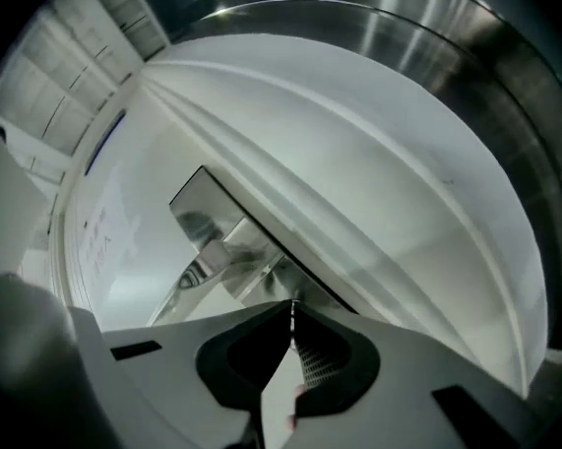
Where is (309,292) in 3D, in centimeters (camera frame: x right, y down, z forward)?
(2.5, 6.2, 12.4)

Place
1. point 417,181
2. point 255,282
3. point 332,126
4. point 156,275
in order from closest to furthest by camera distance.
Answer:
1. point 417,181
2. point 332,126
3. point 255,282
4. point 156,275

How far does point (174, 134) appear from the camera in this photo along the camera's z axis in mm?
206

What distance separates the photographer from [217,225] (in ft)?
0.507

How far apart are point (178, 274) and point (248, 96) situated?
0.223 m

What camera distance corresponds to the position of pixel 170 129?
0.211m

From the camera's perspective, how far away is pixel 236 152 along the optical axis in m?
0.140

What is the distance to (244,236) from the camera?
0.142m

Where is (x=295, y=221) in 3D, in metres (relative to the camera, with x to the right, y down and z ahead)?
(0.012, -0.003, 0.120)

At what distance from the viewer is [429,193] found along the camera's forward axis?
0.083 meters

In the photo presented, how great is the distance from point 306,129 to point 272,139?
0.033 metres

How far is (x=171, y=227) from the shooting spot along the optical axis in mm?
174

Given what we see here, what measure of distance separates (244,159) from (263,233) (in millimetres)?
74

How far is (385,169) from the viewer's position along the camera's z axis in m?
0.095

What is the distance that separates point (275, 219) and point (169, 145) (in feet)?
0.741

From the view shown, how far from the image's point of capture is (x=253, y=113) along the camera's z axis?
135mm

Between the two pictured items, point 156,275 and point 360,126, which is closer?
point 360,126

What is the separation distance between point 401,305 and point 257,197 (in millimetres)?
169

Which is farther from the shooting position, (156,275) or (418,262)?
(156,275)

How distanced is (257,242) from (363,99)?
17.5 cm

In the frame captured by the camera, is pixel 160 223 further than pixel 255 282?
Yes

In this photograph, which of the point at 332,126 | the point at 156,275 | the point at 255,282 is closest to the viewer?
the point at 332,126

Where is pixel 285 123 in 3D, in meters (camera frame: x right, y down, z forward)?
(0.003, -0.093, 0.123)
